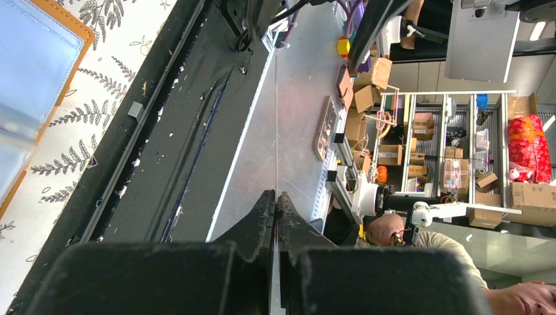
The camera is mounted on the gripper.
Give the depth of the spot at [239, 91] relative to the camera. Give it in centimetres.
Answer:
35.2 cm
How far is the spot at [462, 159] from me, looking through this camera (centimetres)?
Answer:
350.4 cm
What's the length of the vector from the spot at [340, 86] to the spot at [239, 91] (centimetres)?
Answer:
42.9 cm
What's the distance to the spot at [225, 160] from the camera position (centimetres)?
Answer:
33.7 cm
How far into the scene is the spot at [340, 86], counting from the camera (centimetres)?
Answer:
71.5 cm
